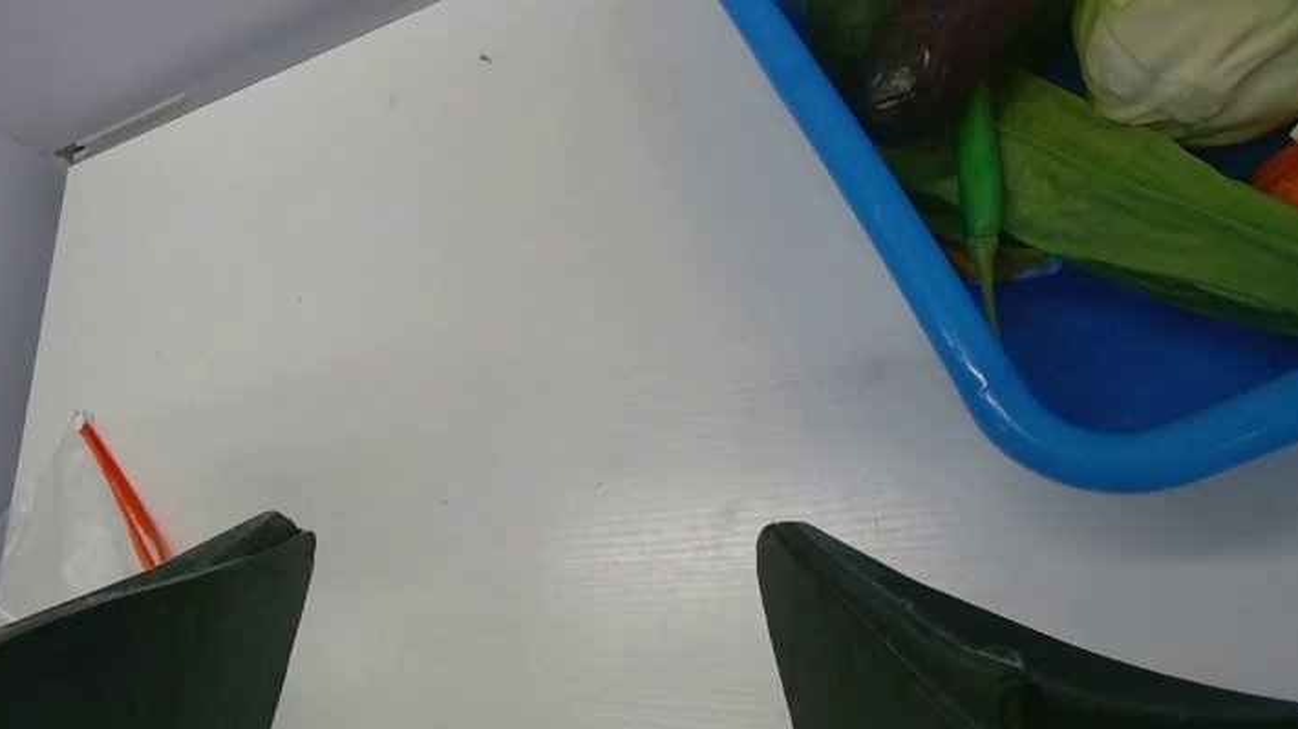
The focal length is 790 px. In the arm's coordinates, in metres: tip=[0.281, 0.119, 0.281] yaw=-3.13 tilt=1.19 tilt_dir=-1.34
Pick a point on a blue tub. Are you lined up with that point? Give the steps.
Blue tub: at (1128, 393)
Going straight down, the gripper lands at: (811, 599)
Gap right in the image ~ 0.141 m
Gap up in the image ~ 0.083 m
Image right, in the arm's axes = (cos(yaw), sin(yaw)) = (cos(-3.13), sin(-3.13)) = (-1.000, -0.012)
Image up, in the arm's axes = (-sin(yaw), cos(yaw)) = (0.012, -1.000)
Move = gap right * image right + gap up * image up = 0.141 * (-1.000, -0.012) + 0.083 * (0.012, -1.000) = (-0.140, -0.085) m
Goal = tip + move = (0.281, 0.119) + (-0.140, -0.085) = (0.141, 0.034) m
Length of the move = sqrt((-0.140)**2 + (-0.085)**2) = 0.164 m
Lined up (within 0.02 m)? 0.164 >= 0.02, so no
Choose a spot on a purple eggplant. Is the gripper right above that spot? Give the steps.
Purple eggplant: at (940, 41)
Going straight down, the gripper lands at: (811, 599)
Gap right in the image ~ 0.085 m
Gap up in the image ~ 0.200 m
Image right, in the arm's axes = (cos(yaw), sin(yaw)) = (cos(-3.13), sin(-3.13)) = (-1.000, -0.012)
Image up, in the arm's axes = (-sin(yaw), cos(yaw)) = (0.012, -1.000)
Move = gap right * image right + gap up * image up = 0.085 * (-1.000, -0.012) + 0.200 * (0.012, -1.000) = (-0.083, -0.201) m
Goal = tip + move = (0.281, 0.119) + (-0.083, -0.201) = (0.198, -0.082) m
Length of the move = sqrt((-0.083)**2 + (-0.201)**2) = 0.217 m
Lined up (within 0.02 m)? 0.217 >= 0.02, so no
